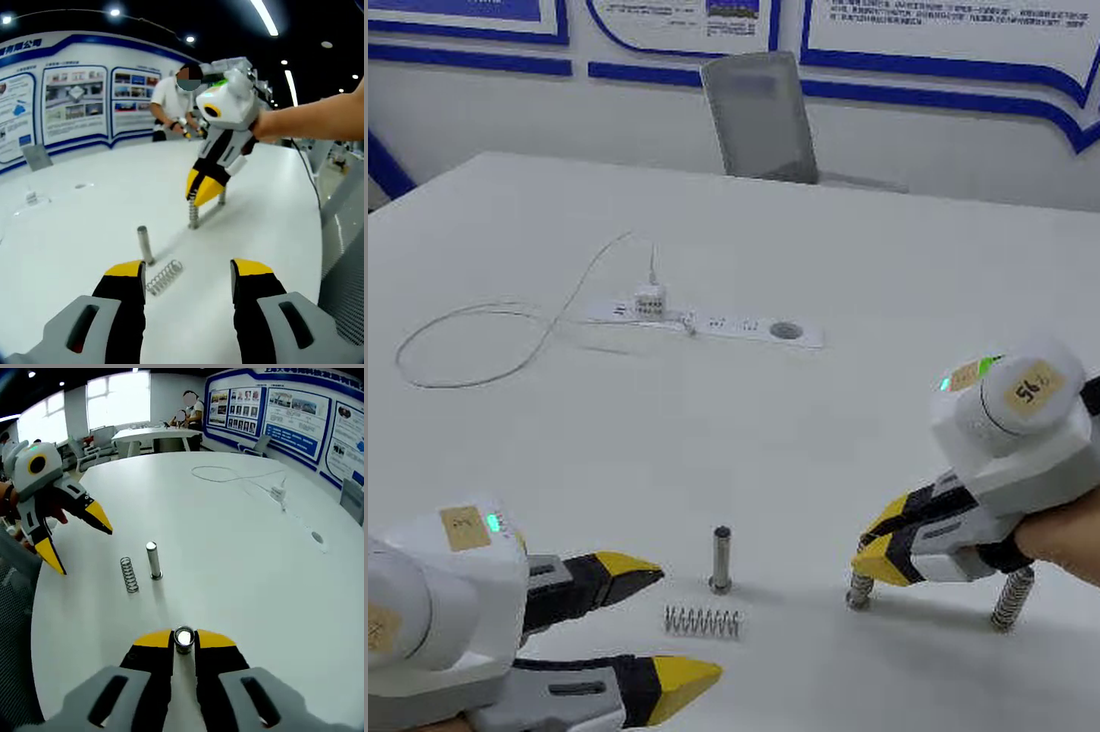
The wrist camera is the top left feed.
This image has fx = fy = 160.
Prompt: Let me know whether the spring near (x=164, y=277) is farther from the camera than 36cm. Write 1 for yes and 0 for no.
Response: 0

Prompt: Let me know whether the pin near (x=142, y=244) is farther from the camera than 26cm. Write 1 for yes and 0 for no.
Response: 0

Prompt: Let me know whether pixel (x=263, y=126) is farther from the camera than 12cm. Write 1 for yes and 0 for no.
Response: 1

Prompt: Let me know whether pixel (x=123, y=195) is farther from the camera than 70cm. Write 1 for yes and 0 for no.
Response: 0

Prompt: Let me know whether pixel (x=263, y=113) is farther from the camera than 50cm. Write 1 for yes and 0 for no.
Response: 0

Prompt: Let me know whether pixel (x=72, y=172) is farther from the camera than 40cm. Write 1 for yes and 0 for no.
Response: 1

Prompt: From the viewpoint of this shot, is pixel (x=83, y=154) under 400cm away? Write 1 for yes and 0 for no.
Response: 1

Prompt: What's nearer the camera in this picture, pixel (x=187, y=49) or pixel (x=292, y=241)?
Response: Going with pixel (x=292, y=241).

